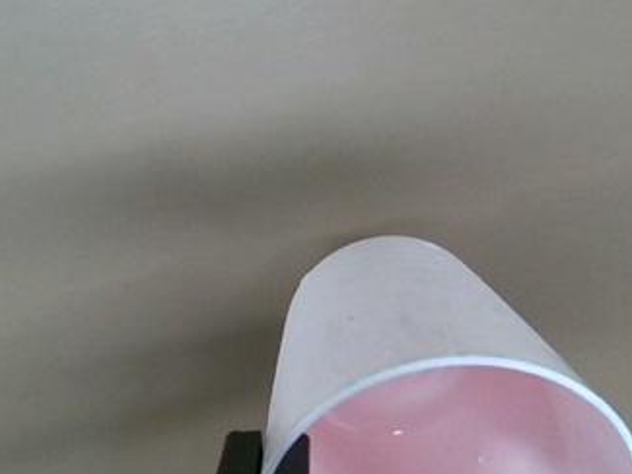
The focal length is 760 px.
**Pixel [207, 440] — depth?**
28.3 cm

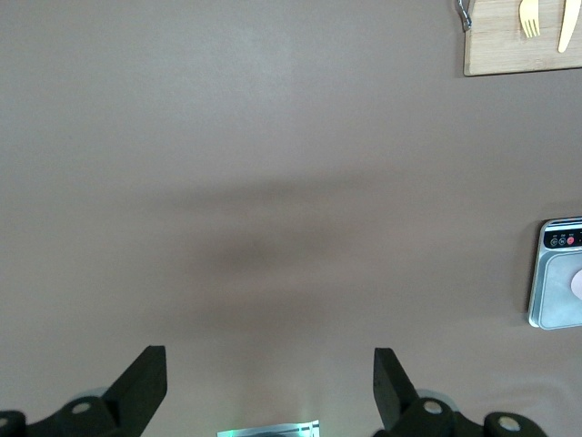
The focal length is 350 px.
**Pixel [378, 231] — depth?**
57.2 cm

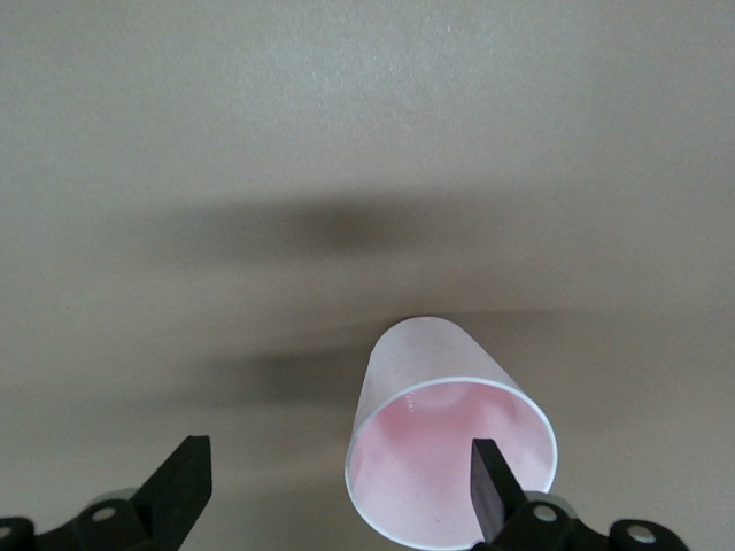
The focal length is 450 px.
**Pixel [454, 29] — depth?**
19.1 cm

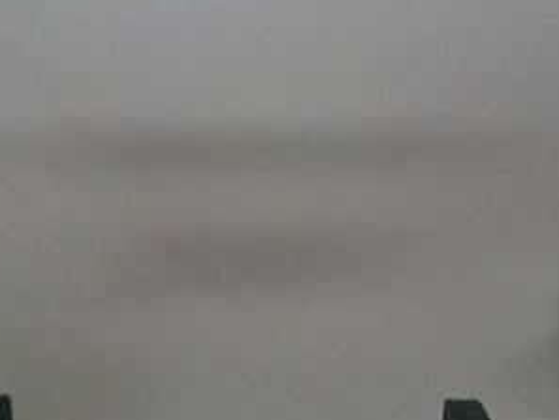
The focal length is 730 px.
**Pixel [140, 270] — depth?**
59.2 cm

